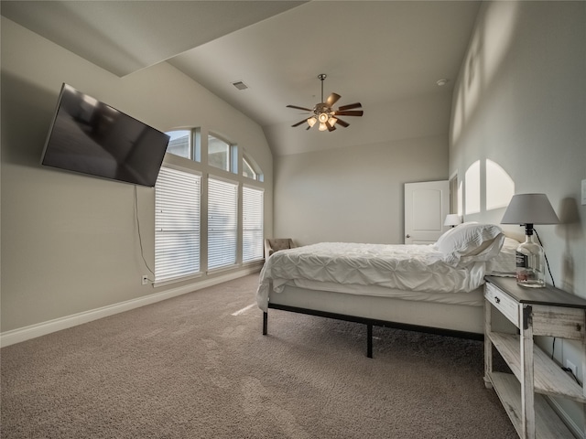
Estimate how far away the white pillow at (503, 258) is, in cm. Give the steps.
Edges: (506, 236), (501, 275)
Real size ≈ 29.5 cm
Apparent size = √((506 − 501)² + (275 − 236)²) = 39 px
Focal length ≈ 250 px
Distance = focal length × real size ÷ apparent size = 250 × 29.5 ÷ 39 = 189.1 cm
